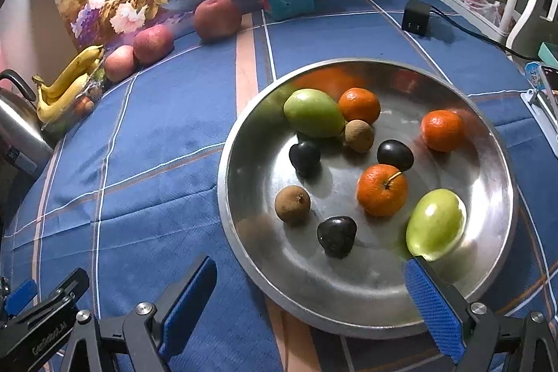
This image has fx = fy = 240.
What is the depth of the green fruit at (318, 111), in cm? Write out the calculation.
True span ≈ 3.8 cm
Edges: (299, 131), (331, 98)
Apparent span = √((331 - 299)² + (131 - 98)²) = 46 px
Distance from the camera = focal length · true span / apparent span = 240 · 3.8 / 46 = 19.8 cm
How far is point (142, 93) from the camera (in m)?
0.276
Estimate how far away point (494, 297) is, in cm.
13.4
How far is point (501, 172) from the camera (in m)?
0.149
